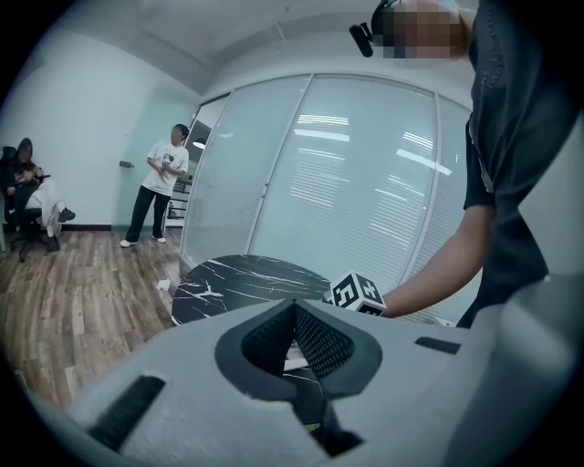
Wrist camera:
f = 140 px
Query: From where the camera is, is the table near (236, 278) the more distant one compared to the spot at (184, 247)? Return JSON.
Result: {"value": false}
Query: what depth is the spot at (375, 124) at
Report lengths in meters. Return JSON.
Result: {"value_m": 0.717}
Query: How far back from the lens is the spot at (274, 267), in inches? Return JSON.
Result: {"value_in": 29.2}
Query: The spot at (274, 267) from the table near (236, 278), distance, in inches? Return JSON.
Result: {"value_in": 10.1}
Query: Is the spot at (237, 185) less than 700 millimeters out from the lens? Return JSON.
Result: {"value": false}
